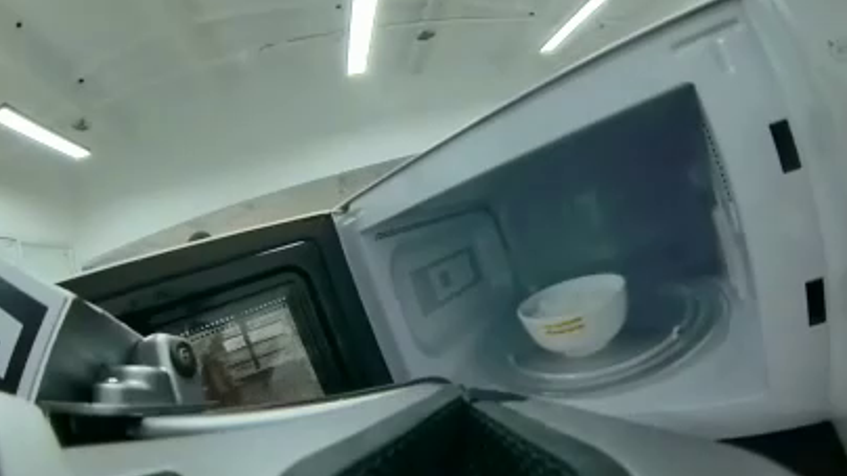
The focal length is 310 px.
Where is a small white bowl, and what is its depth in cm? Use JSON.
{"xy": [571, 313], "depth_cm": 22.4}
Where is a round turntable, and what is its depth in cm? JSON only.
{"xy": [680, 336], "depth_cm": 21.4}
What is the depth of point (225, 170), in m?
3.253
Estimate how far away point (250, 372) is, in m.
0.216
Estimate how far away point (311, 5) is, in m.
2.657
